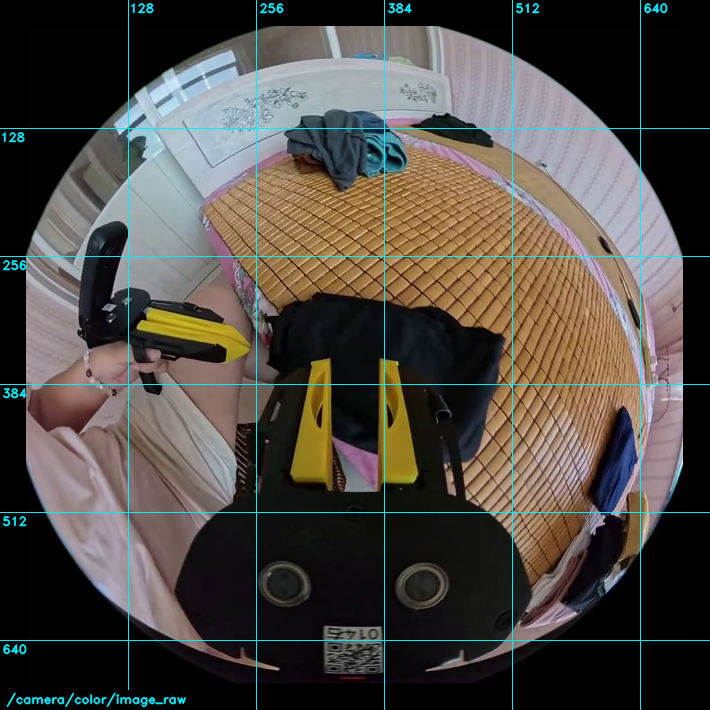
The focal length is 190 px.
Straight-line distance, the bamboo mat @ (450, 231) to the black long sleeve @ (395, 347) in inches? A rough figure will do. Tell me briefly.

About 12 inches apart.

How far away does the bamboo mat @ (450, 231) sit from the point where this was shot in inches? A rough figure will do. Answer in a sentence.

The bamboo mat @ (450, 231) sits about 13 inches away.

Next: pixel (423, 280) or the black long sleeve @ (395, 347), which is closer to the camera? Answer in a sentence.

Pretty sure it's the black long sleeve @ (395, 347).

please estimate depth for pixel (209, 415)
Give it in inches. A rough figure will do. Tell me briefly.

Roughly 9 inches.

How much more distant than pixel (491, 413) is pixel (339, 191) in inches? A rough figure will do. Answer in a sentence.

That's about 5 inches.

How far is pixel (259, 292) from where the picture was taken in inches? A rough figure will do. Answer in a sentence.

The depth is 13 inches.

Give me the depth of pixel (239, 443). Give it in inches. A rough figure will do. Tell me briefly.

Somewhere near 11 inches.

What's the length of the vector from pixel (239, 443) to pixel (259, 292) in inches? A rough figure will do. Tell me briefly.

~11 inches

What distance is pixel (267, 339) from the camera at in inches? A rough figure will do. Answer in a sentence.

I'd say 13 inches.

